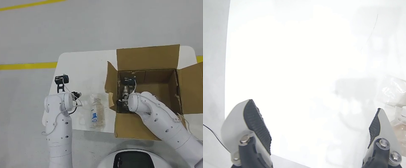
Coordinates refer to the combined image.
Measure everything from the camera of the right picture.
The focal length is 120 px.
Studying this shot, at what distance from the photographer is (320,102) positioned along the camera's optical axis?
0.23m

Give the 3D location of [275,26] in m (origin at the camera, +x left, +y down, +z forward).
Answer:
(0.053, -0.107, 0.244)

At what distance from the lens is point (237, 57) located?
0.906 feet

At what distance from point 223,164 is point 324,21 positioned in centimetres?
164.1

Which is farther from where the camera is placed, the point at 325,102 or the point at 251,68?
the point at 251,68

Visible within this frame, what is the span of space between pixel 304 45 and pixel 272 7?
92 mm

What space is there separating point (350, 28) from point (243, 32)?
8.25 inches

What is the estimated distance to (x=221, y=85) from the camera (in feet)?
3.59

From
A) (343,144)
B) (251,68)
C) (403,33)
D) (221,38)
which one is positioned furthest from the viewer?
(221,38)

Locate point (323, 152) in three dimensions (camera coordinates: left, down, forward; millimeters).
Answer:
(-41, 149, 239)

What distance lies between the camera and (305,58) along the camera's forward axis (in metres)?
0.23

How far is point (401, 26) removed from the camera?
182 mm

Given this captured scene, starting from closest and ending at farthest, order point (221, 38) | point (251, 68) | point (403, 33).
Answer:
point (403, 33)
point (251, 68)
point (221, 38)

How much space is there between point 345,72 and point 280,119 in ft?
0.55

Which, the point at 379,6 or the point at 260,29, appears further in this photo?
the point at 260,29

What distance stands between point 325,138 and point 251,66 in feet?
0.71

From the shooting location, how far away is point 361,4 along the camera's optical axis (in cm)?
19.8

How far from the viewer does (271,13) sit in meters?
0.24

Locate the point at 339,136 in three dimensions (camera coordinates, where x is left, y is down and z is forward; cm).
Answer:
(-7.1, 10.6, 22.6)

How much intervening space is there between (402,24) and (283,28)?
0.20 metres

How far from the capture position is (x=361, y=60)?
204 millimetres

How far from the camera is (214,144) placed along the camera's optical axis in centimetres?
119.1

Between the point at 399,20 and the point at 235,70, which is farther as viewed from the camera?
the point at 235,70
